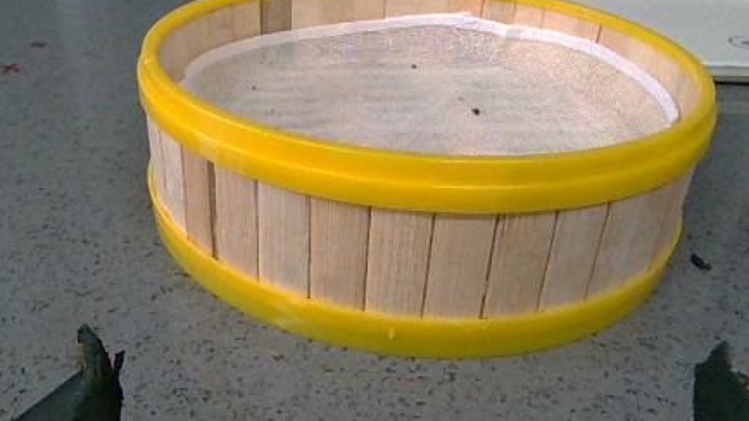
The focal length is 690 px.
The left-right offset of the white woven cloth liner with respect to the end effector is 4.2 centimetres to the right.
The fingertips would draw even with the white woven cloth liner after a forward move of 25.4 centimetres.
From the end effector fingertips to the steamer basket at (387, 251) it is 9.4 centimetres.
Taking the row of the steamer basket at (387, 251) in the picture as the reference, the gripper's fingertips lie below it.
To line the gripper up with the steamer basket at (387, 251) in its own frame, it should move 0.5 centimetres to the right and 3.0 centimetres down.
